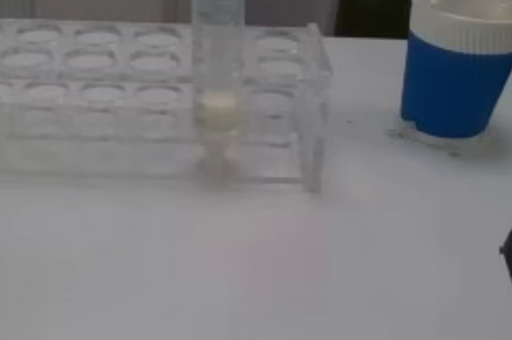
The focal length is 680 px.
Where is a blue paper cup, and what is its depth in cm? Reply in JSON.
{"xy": [469, 32], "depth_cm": 39.8}
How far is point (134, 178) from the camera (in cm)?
41.4
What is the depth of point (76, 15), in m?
1.27
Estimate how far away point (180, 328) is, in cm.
32.1
